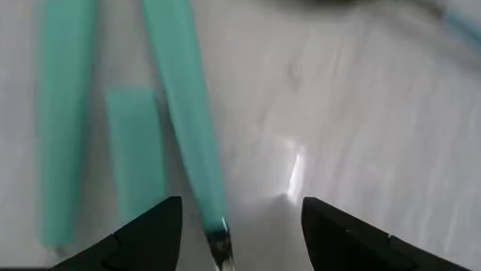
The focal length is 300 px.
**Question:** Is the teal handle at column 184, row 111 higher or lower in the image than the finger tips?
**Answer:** The teal handle at column 184, row 111 is higher in the image.

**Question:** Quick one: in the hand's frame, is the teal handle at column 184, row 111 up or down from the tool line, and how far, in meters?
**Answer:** Move 0.031 meters up.

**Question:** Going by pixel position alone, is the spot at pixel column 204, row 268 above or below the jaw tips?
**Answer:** In the picture, the spot at pixel column 204, row 268 is below the jaw tips.

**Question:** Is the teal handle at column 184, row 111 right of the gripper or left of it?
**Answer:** The teal handle at column 184, row 111? left.

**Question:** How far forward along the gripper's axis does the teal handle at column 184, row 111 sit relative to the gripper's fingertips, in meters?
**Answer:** 0.020 meters in the pointing direction.

